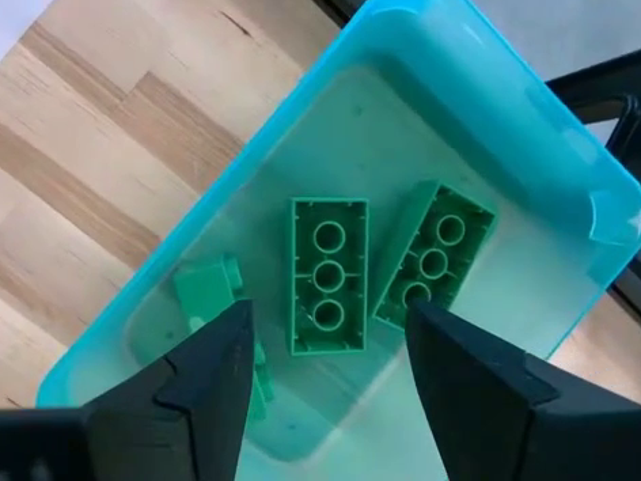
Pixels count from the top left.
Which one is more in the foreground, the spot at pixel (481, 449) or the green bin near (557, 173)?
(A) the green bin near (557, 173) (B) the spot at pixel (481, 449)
B
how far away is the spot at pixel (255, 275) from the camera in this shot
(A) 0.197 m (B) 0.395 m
A
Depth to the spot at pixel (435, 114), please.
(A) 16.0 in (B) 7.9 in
B
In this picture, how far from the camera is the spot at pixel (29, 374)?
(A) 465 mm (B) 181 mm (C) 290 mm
B
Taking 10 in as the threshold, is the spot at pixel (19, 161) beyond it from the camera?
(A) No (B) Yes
A
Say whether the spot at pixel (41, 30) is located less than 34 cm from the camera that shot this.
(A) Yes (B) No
A
